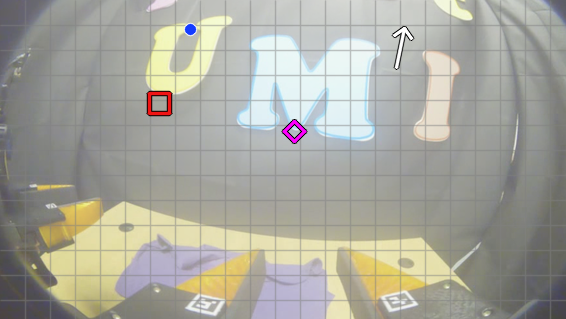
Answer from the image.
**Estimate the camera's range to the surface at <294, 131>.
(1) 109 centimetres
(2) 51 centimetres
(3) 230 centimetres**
2

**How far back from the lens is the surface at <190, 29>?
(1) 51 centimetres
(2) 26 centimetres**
1

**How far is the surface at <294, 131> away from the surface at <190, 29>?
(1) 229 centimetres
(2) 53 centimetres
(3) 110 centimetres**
2

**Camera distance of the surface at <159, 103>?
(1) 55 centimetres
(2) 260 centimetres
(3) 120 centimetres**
1

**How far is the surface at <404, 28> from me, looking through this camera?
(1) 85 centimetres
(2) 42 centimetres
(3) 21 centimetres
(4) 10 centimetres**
2

